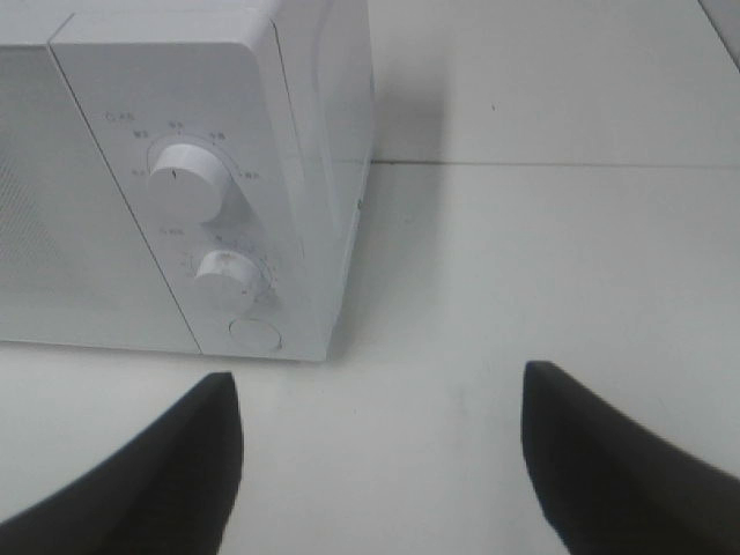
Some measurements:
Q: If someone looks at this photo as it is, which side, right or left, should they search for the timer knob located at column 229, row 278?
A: left
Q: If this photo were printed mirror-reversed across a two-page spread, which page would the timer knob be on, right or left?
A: right
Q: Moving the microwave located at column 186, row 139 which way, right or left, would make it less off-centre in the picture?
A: right
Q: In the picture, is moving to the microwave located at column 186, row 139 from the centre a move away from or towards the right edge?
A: away from
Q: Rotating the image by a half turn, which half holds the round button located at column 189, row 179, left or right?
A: right
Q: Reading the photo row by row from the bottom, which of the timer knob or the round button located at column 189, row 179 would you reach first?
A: the timer knob
